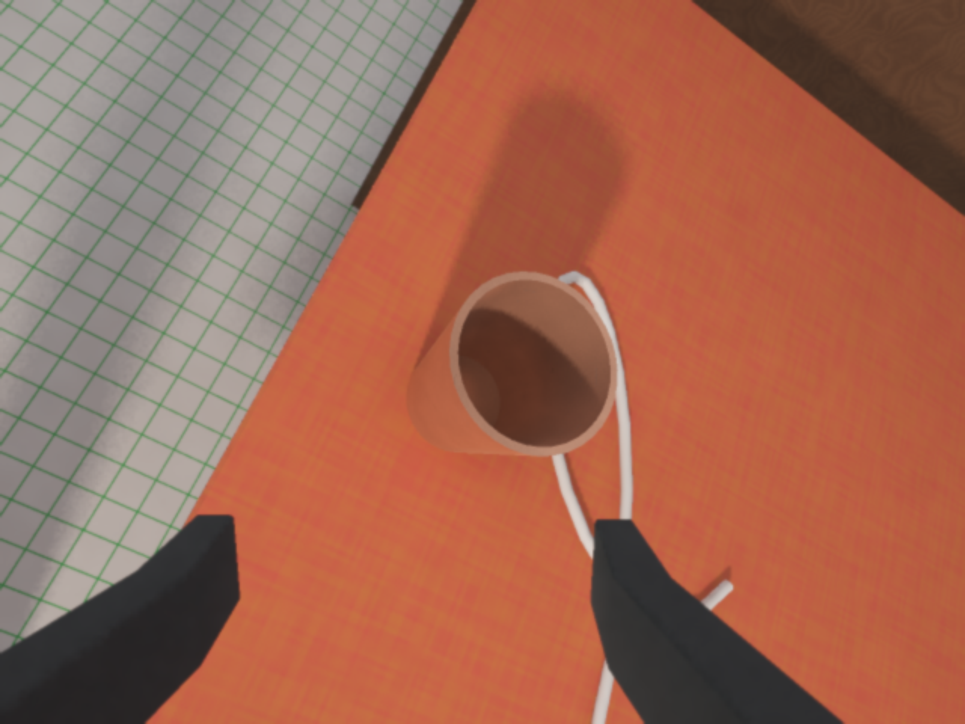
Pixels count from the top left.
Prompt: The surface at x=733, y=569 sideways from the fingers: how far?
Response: 13.8 centimeters right

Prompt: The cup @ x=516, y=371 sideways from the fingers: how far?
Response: 2.6 centimeters right

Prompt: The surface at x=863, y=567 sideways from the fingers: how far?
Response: 22.1 centimeters right

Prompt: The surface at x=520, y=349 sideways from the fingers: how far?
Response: 2.8 centimeters right

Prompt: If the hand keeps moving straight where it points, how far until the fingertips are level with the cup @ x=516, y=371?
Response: About 19.1 centimeters

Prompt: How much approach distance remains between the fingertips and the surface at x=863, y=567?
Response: About 24.5 centimeters

